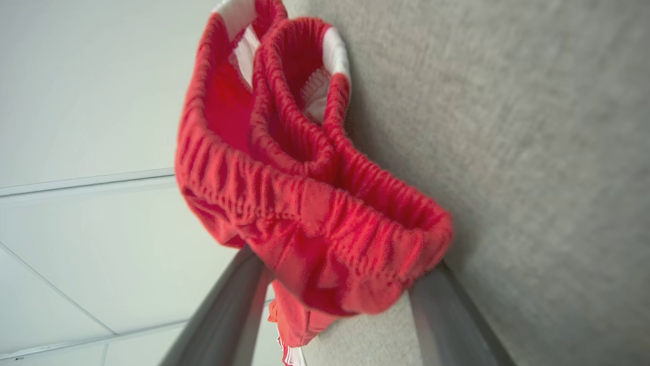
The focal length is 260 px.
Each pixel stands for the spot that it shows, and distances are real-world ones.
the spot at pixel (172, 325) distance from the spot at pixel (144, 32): 49.9 in
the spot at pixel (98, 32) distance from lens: 18.8 in
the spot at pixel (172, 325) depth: 47.9 in
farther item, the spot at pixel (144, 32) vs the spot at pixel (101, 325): the spot at pixel (101, 325)
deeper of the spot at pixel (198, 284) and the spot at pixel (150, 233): the spot at pixel (198, 284)
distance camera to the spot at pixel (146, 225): 32.6 in
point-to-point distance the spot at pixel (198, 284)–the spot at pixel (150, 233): 15.4 in
